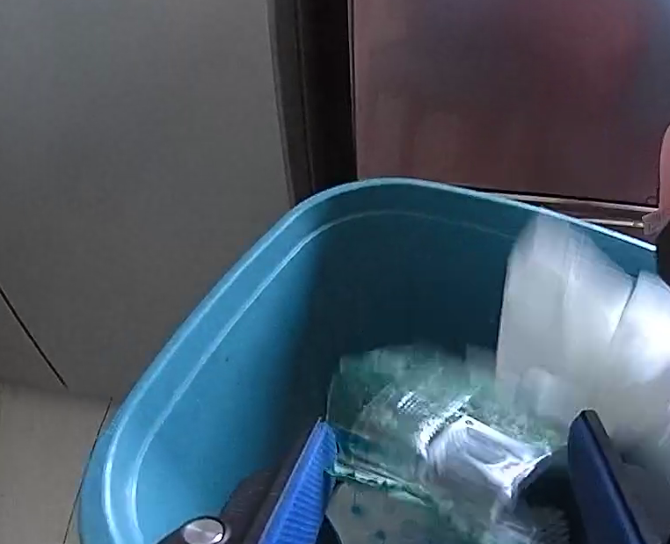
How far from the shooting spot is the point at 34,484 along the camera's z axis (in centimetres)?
83.9

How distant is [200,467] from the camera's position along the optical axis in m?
0.188

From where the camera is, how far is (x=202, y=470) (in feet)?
0.622

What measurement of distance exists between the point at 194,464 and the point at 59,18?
0.436 metres

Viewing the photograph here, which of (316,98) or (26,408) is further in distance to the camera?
(26,408)

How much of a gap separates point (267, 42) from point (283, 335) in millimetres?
292

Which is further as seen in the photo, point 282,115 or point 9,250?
point 9,250

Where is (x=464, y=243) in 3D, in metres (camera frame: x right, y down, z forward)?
(0.054, -0.012, 0.222)

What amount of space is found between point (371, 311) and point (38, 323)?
2.334ft

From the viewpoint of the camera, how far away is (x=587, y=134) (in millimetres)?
516

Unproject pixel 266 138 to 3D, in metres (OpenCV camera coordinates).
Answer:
(-0.065, -0.122, 0.487)

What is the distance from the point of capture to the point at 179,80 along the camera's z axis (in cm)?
45.4

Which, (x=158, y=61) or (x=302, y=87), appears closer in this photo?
(x=158, y=61)

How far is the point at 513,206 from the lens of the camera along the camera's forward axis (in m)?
0.205

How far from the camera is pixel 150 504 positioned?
0.505 ft

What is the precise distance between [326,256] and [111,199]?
0.422 m

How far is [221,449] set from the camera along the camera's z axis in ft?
0.656

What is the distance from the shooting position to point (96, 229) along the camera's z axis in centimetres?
60.0

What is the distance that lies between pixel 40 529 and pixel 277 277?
884 millimetres

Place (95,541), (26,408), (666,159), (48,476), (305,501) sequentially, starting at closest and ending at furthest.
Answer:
(305,501)
(95,541)
(666,159)
(48,476)
(26,408)

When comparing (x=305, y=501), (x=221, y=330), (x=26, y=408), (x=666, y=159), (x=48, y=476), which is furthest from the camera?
(x=26, y=408)

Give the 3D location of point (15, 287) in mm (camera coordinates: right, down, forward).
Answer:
(-484, 19, 707)

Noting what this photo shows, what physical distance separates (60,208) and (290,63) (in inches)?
12.98
